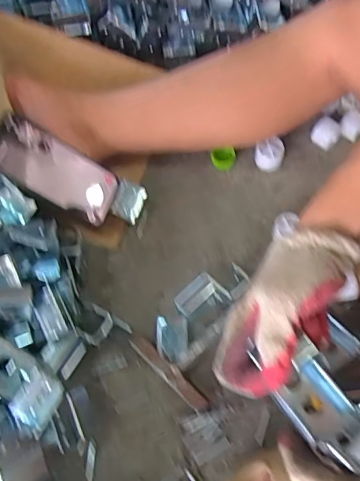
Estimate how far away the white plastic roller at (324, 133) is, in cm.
61.7
